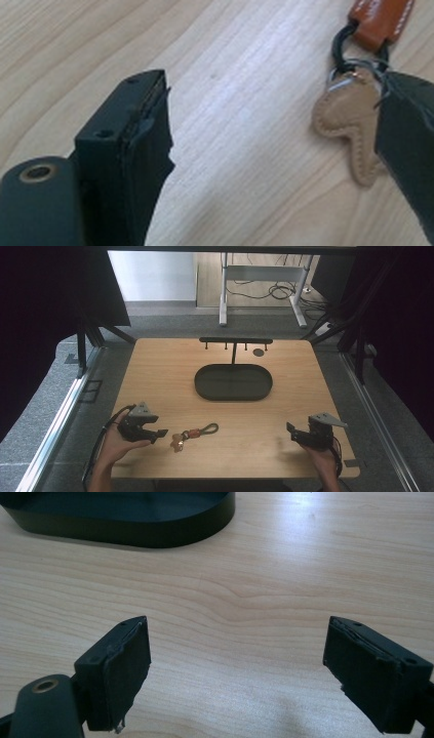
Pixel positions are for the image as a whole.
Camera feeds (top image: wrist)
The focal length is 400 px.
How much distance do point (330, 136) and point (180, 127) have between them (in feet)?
0.205

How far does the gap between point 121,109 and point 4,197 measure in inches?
1.12

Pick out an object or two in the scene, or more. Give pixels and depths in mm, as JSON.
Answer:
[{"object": "keychain", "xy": [374, 52], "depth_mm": 176}]

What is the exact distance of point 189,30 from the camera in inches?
7.31

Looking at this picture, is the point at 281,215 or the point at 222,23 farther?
the point at 222,23

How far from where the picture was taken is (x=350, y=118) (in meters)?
0.158

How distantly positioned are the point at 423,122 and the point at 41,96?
15.2cm

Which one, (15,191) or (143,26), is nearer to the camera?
(15,191)

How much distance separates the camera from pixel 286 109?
0.564 feet

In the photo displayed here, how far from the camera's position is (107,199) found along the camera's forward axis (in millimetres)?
82

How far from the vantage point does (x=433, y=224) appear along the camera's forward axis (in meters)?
0.083

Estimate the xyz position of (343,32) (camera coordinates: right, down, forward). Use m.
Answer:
(0.057, -0.041, 0.174)

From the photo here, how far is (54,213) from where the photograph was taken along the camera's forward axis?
0.219 feet

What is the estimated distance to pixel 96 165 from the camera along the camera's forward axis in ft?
0.262

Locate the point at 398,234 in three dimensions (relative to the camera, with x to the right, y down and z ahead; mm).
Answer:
(72, 44, 153)

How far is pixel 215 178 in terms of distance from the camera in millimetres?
162

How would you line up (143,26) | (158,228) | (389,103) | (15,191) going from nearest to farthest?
(15,191)
(389,103)
(158,228)
(143,26)

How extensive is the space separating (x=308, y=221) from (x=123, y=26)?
0.391 ft
